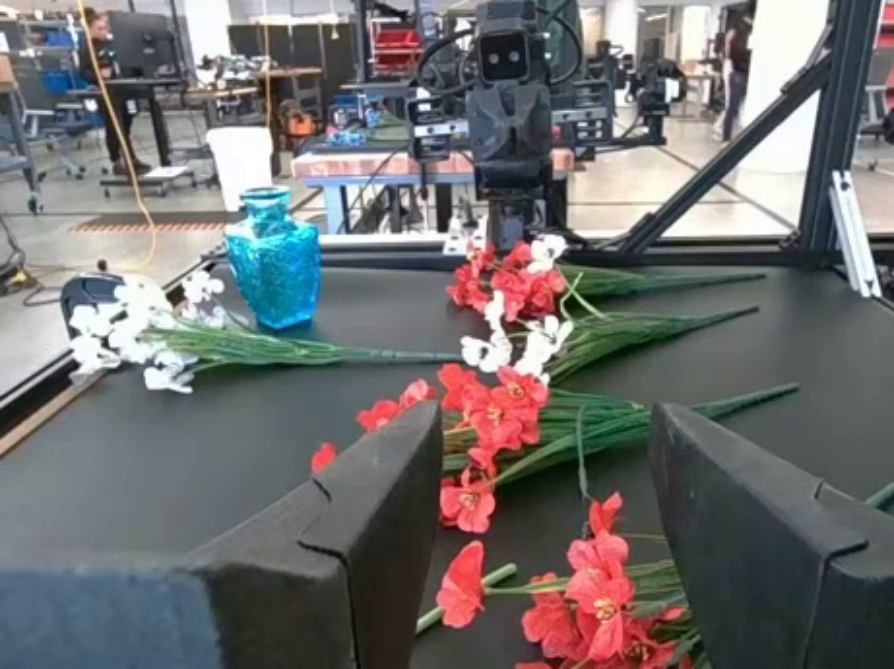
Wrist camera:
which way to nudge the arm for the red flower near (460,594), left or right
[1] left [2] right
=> [1] left
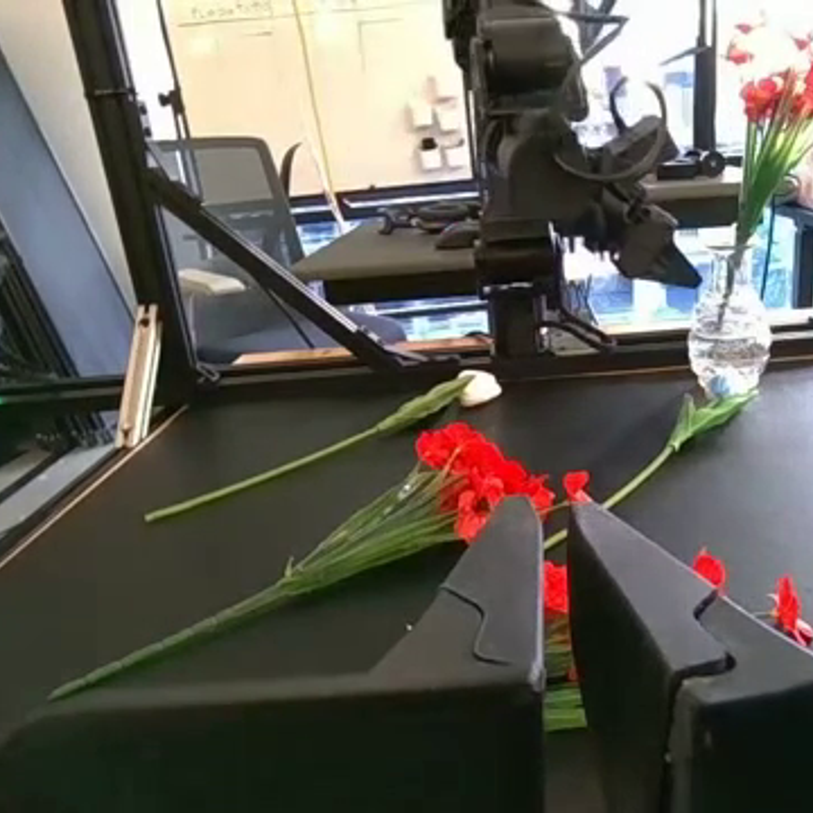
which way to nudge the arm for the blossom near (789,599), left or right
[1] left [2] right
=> [2] right
